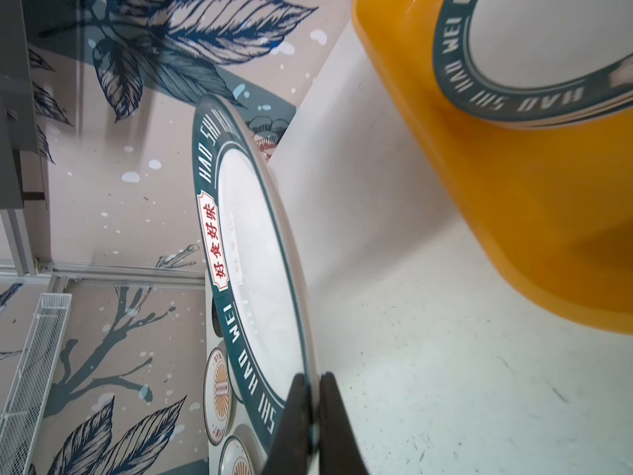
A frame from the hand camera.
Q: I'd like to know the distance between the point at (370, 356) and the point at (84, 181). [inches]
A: roughly 24.8 in
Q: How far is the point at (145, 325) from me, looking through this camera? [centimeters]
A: 75.5 cm or so.
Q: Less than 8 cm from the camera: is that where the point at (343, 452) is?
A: Yes.
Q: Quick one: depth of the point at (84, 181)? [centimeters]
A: 53.8 cm, roughly.
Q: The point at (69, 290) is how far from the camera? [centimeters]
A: I'd say 69.7 cm.
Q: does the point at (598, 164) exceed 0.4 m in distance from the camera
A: No.
